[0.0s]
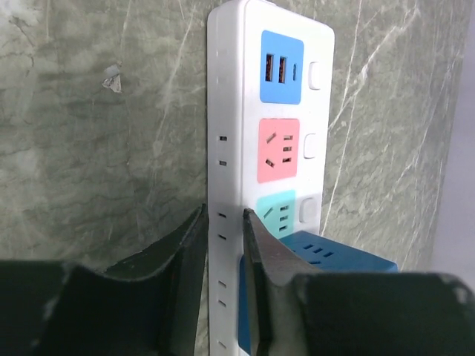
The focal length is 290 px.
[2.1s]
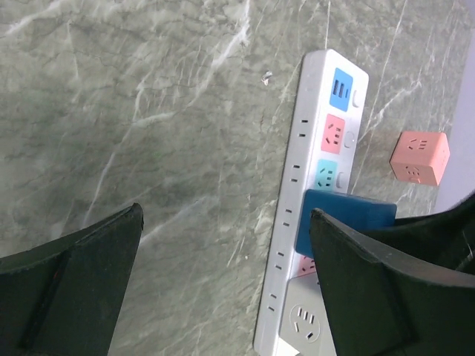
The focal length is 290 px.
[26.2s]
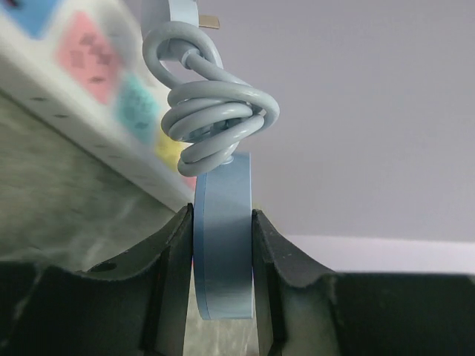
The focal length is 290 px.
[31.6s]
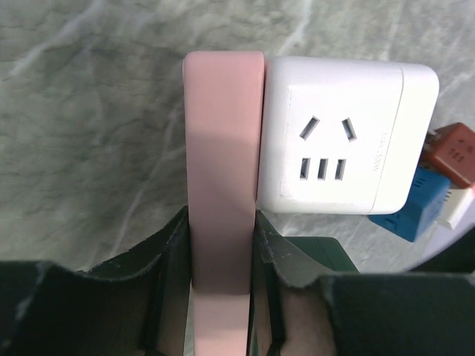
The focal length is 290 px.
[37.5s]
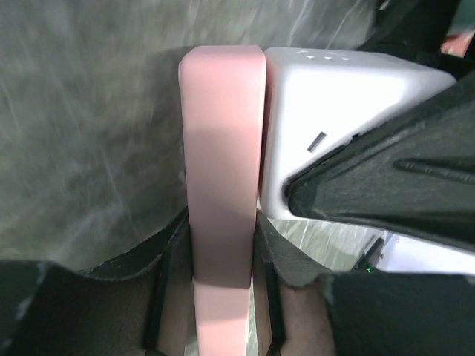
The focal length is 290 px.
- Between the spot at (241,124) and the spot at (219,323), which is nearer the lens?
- The spot at (241,124)
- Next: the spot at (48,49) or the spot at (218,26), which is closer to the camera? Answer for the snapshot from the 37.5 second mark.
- The spot at (48,49)
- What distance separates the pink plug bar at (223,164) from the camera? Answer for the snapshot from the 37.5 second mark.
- Approx. 10.3cm
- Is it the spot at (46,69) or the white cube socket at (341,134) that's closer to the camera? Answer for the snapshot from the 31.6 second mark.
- The white cube socket at (341,134)
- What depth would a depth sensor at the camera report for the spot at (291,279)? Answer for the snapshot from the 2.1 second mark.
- Approx. 27.6cm
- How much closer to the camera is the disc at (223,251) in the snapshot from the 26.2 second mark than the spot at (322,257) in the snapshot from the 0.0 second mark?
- 2.1cm
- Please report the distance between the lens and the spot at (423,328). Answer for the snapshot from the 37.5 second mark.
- Approx. 3.0cm
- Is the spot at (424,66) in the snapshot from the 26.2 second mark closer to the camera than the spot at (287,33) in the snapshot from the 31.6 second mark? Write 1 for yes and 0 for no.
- 0
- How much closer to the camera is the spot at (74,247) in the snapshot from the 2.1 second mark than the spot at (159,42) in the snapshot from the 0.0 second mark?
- 4.6cm
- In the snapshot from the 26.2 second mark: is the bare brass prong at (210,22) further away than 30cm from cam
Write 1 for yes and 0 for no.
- 0
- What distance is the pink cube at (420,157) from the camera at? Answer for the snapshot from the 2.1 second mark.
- Approx. 41.7cm
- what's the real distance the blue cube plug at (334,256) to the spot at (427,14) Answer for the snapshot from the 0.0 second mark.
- Approx. 36.2cm
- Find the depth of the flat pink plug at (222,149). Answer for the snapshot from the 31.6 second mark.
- Approx. 9.6cm
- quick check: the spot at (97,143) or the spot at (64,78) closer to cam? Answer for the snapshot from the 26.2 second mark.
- The spot at (64,78)
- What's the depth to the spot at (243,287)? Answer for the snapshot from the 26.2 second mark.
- Approx. 13.5cm
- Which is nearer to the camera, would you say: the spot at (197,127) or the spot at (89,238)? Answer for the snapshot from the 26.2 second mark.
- The spot at (197,127)
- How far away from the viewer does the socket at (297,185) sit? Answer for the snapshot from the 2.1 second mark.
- Approx. 27.2cm
